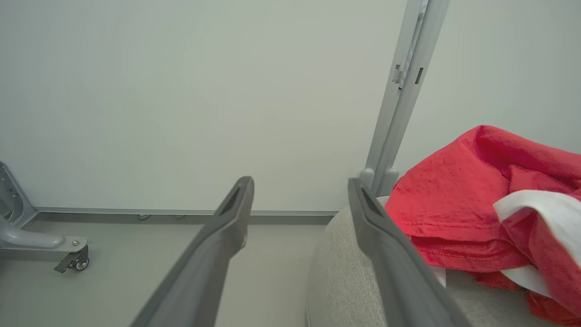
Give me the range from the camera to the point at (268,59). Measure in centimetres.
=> Somewhere near 49.6 cm.
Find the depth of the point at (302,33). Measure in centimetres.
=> Maybe 47.4 cm.
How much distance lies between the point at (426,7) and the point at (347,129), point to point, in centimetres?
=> Best guess: 29.1 cm.
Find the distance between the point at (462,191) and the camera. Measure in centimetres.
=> 22.5 cm.
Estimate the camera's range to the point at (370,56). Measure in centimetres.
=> It's about 50.5 cm away.
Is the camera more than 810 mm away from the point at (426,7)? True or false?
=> False.
